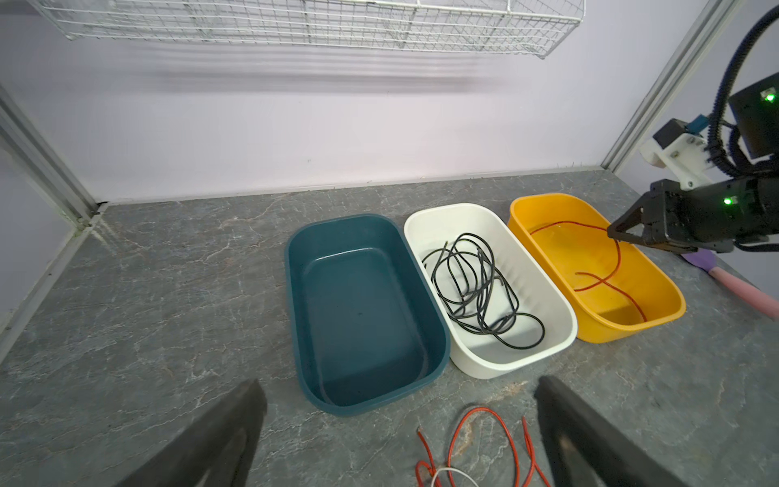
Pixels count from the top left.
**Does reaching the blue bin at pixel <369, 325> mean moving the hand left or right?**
left

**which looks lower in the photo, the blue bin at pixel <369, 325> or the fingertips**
the fingertips

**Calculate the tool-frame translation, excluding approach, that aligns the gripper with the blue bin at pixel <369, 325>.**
left: 3.0 centimetres and down: 17.5 centimetres

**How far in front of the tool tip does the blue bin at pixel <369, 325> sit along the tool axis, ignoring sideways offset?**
roughly 22.1 centimetres

